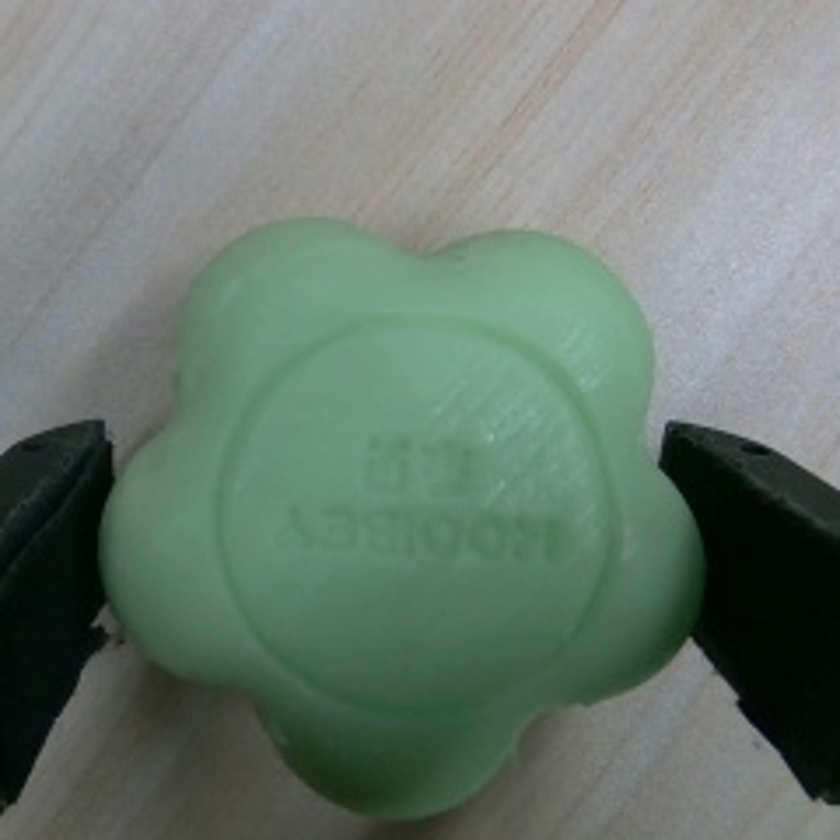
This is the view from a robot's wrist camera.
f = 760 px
Query: How much is the width of the green soap?
Options: 4.3 in | 8.7 in | 2.1 in
Result: 2.1 in
Query: Can you tell how far the green soap is from the camera?
Options: 24.4 in | 5.6 in | 2.7 in | 11.7 in
Result: 2.7 in
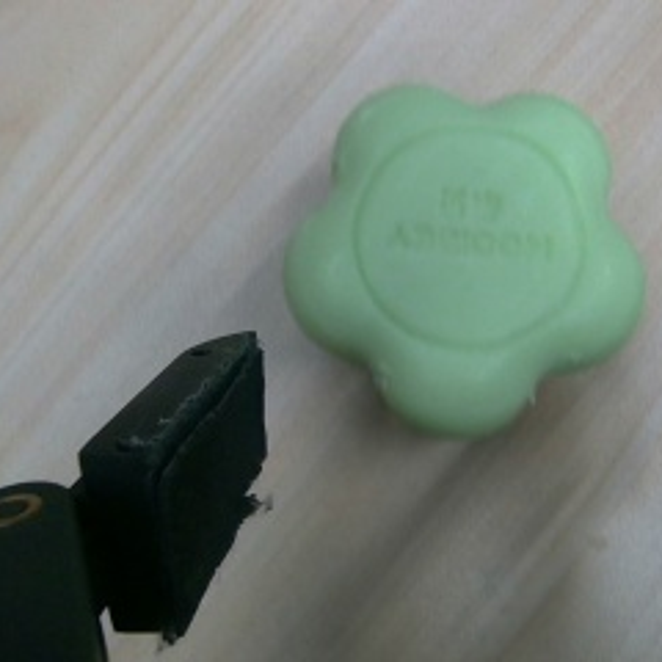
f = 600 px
Query: Can you tell how far the green soap is from the camera?
Options: 3.9 in | 8.1 in | 17.1 in | 36.0 in
Result: 3.9 in
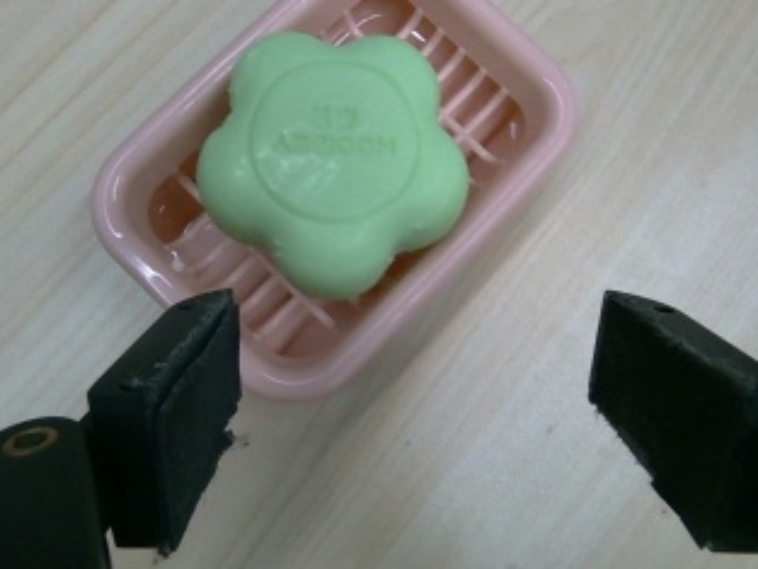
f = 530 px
Query: Can you tell how far the pink soap dish is from the camera?
Options: 2.9 in | 13.4 in | 6.2 in | 1.3 in
Result: 6.2 in
